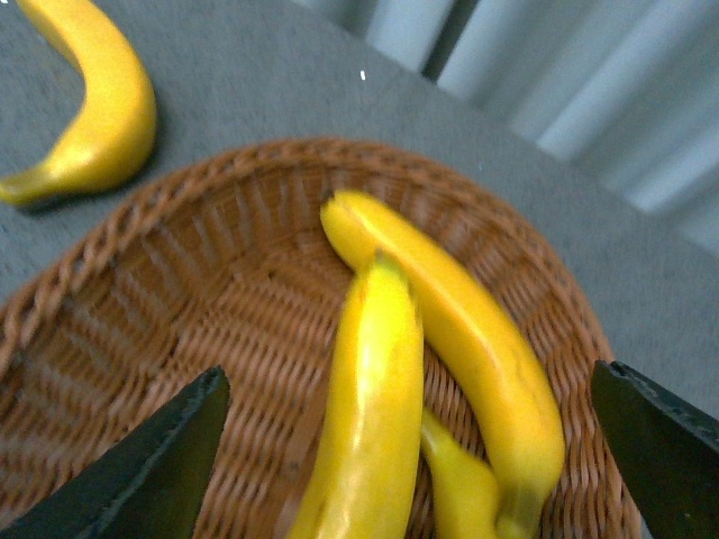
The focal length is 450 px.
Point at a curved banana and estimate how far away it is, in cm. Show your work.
Location: (465, 489)
Edge pixels: (432, 479), (490, 468)
Span in the image = sqrt((490 - 432)**2 + (479 - 468)**2) = 59 px
Physical span ~ 2.8 cm
Depth = focal length * physical span / span in the image = 450 * 2.8 / 59 = 21.4 cm
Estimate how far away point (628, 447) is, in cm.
8.7
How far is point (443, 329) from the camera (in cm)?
23.4
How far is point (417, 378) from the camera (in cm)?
16.7
